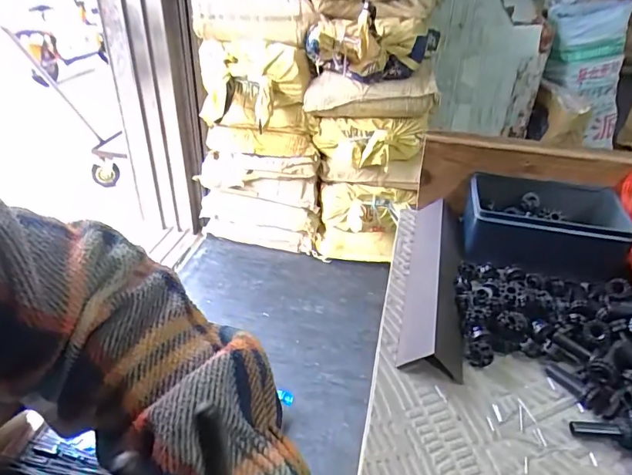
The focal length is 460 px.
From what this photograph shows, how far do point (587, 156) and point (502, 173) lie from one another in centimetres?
8.6

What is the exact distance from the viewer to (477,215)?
450 mm

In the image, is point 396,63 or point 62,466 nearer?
point 62,466

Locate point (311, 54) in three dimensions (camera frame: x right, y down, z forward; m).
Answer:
(-0.015, -0.648, 1.625)

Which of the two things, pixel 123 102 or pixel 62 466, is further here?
pixel 123 102

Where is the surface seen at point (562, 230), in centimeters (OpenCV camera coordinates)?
(23.5, -0.7, 43.8)

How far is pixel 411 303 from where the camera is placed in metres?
0.411

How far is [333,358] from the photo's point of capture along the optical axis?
1447mm

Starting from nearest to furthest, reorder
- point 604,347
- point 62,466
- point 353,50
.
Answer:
point 604,347 < point 62,466 < point 353,50

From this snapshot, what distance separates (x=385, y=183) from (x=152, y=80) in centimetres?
99.7

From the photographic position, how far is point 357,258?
1928mm

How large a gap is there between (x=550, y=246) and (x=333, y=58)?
1266 mm

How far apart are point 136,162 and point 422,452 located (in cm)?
227.2

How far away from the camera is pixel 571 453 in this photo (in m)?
0.304

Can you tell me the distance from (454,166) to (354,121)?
122.3 cm

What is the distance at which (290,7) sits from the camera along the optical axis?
159.3 cm

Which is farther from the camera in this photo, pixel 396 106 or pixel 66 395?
pixel 396 106

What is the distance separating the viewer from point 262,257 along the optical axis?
1.962 meters

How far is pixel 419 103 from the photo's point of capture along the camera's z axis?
159.3 cm

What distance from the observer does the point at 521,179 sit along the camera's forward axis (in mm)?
508

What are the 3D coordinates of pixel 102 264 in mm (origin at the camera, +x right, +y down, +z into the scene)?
(-130, 16, 280)

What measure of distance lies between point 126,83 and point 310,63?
770 millimetres

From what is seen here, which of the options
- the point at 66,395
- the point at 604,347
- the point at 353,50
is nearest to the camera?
the point at 66,395
